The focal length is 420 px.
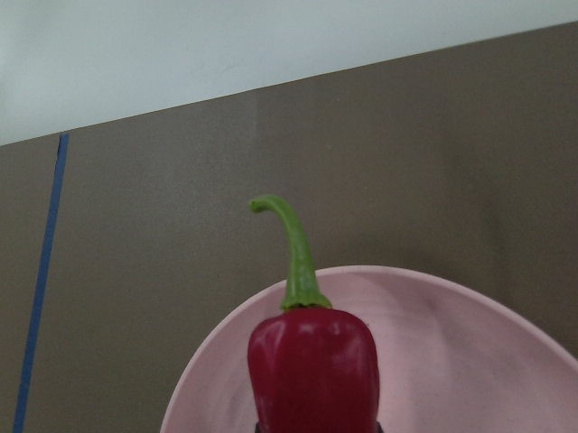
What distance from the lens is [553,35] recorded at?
0.651 ft

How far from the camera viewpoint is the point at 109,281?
0.28 meters

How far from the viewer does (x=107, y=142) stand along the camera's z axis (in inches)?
12.38

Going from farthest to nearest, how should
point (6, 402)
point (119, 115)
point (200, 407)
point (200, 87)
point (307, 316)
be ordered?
point (119, 115) → point (200, 87) → point (6, 402) → point (200, 407) → point (307, 316)

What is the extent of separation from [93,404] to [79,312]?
0.203 feet

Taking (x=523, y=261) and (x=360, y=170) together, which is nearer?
(x=523, y=261)

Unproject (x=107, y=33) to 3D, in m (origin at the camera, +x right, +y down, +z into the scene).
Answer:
(-0.222, -0.225, 0.510)

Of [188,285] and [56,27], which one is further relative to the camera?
[56,27]

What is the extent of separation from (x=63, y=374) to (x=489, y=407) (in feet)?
0.85

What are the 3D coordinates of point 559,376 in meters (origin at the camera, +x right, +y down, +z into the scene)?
(0.097, 0.057, 0.150)

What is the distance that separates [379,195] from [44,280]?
0.25 m

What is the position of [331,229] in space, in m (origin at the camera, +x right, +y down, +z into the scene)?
(0.023, 0.006, 0.224)

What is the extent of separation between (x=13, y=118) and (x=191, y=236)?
443mm

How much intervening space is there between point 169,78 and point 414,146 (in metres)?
0.32

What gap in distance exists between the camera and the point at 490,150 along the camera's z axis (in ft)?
0.65

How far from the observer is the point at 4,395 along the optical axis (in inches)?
11.85

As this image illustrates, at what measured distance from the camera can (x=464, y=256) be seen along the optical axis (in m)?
0.19

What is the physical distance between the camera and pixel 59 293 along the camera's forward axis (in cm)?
30.1

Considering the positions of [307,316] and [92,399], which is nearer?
[307,316]

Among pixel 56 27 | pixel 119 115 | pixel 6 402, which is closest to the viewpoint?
pixel 6 402

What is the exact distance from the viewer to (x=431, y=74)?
0.22m

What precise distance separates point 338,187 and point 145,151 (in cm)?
14.8

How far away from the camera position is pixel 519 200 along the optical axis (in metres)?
0.19
